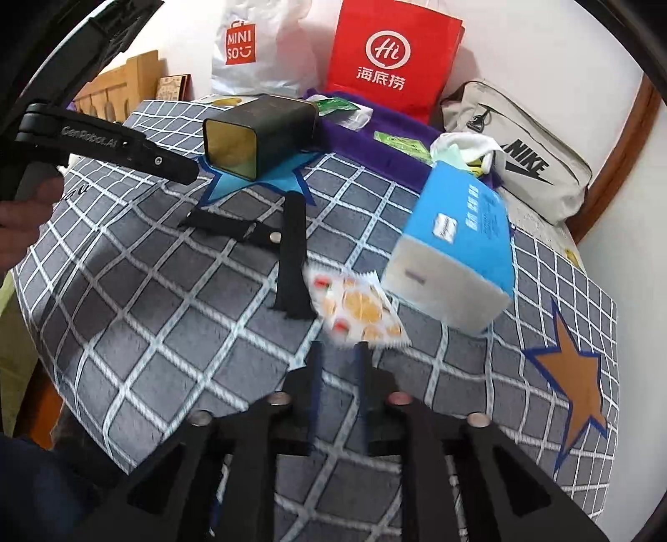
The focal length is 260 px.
**Which one is more in the foreground, the spot at pixel (x=281, y=372) or the spot at pixel (x=350, y=214)?
1. the spot at pixel (x=350, y=214)
2. the spot at pixel (x=281, y=372)**
2

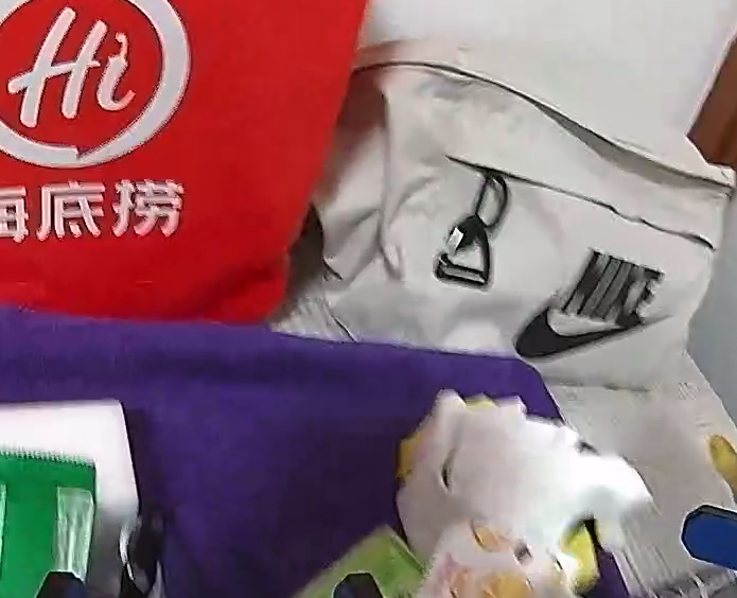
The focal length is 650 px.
**Which one is more in the foreground, the spot at pixel (x=436, y=85) or the spot at pixel (x=298, y=521)?
1. the spot at pixel (x=436, y=85)
2. the spot at pixel (x=298, y=521)**
2

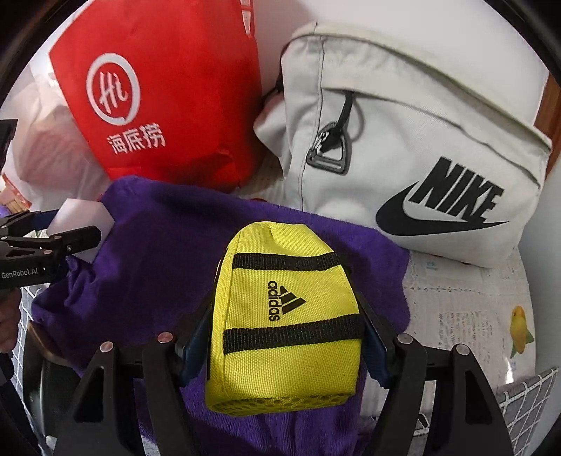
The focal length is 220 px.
**Which one is more in the foreground, the spot at pixel (x=106, y=301) or the spot at pixel (x=445, y=162)?
1. the spot at pixel (x=106, y=301)
2. the spot at pixel (x=445, y=162)**
2

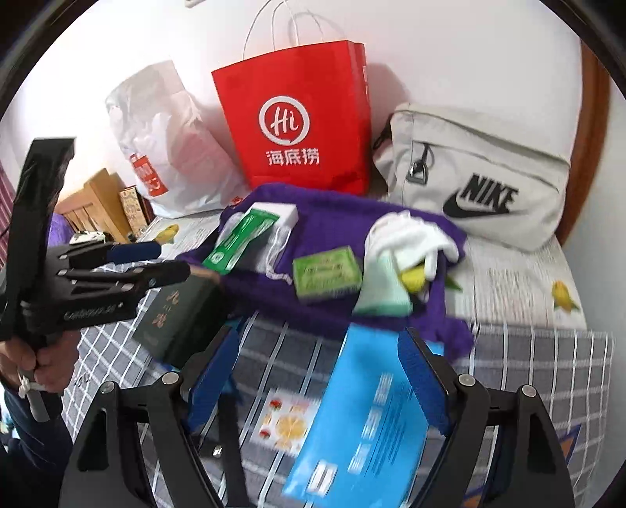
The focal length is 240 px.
**Which one is more in the foreground, the spot at pixel (x=307, y=122) or the spot at pixel (x=202, y=296)?
1. the spot at pixel (x=307, y=122)
2. the spot at pixel (x=202, y=296)**
2

